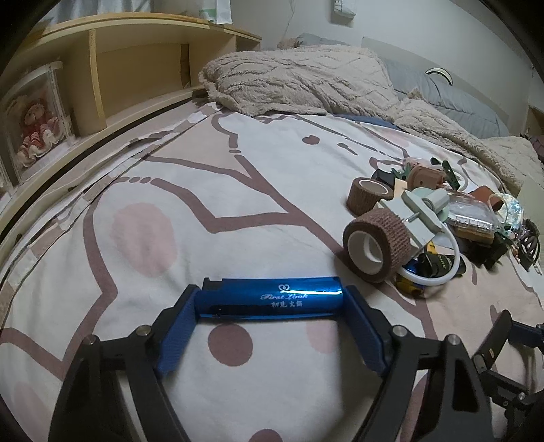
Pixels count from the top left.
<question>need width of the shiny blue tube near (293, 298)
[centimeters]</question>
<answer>2 cm</answer>
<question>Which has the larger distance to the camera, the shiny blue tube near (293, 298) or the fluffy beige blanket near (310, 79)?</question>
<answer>The fluffy beige blanket</answer>
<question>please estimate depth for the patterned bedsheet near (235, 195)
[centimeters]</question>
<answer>16 cm</answer>
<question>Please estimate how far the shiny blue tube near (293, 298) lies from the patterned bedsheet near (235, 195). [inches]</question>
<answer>4 in</answer>
